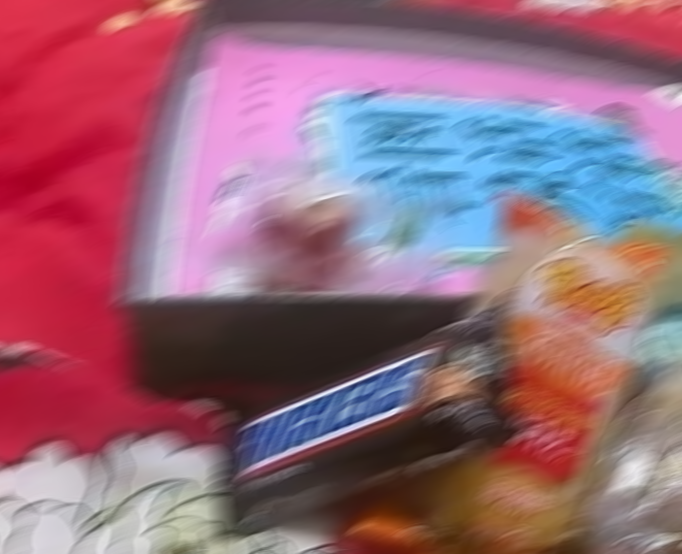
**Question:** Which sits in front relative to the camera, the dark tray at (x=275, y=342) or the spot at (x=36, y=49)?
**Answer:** The dark tray at (x=275, y=342) sits closer.

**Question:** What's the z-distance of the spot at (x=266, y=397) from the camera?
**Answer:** It's about 17.5 cm away.

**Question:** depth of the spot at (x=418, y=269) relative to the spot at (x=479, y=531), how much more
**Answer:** Close to 6.0 cm.

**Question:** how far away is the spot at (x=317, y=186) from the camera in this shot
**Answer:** Close to 18.9 cm.

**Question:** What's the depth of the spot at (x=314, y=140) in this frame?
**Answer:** Approximately 27.5 cm.

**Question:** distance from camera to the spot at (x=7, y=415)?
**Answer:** Around 15.0 cm.

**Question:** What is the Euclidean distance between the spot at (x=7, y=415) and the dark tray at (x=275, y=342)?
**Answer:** Estimated: 7.7 cm.

